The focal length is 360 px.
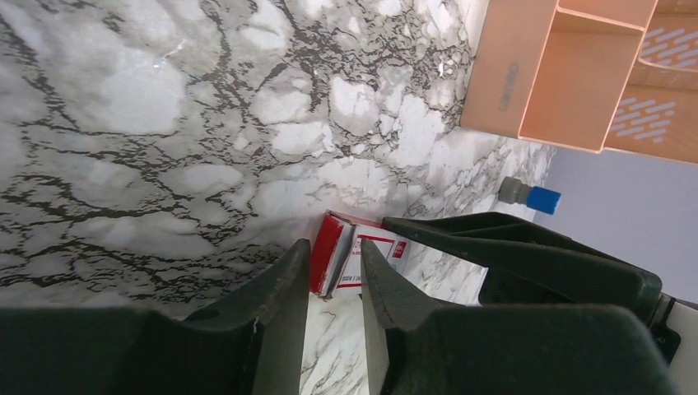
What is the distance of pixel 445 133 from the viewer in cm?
24.9

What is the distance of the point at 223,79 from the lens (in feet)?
0.35

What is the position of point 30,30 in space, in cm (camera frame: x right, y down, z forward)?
(-6.4, -3.4, 7.0)

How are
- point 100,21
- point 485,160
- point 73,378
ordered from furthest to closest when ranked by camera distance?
point 485,160 → point 100,21 → point 73,378

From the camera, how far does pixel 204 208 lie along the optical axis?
4.49 inches

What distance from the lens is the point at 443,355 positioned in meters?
0.04

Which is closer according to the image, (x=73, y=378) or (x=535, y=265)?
(x=73, y=378)

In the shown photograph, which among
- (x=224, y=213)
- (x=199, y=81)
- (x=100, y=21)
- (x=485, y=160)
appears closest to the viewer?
(x=100, y=21)

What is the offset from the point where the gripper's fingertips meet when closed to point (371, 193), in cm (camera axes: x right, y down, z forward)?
(1.8, -2.3, 4.5)

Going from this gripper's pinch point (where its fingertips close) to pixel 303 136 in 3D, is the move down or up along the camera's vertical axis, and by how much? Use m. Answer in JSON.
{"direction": "up", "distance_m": 0.044}

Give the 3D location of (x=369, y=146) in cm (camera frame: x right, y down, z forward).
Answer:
(0.9, -2.8, 17.8)

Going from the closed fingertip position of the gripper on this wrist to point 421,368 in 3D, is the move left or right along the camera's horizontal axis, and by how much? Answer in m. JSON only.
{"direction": "right", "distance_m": 0.016}

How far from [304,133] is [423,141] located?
10.7cm

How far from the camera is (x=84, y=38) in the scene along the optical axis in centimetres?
7.7

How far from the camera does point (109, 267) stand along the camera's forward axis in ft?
0.32

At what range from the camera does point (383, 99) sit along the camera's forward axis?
176 mm

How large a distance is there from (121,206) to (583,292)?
0.17m

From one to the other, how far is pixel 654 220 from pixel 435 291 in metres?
0.60

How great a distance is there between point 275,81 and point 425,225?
0.411 feet

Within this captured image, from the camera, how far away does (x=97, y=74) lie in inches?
3.18

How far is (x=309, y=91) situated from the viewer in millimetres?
135

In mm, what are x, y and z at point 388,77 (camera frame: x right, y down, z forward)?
(17, -60, 173)

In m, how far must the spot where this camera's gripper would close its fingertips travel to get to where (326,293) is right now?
0.03

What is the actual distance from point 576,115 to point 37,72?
0.31 meters

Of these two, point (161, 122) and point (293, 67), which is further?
point (293, 67)

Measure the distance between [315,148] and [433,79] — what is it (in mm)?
101

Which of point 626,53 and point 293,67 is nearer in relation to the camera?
point 293,67
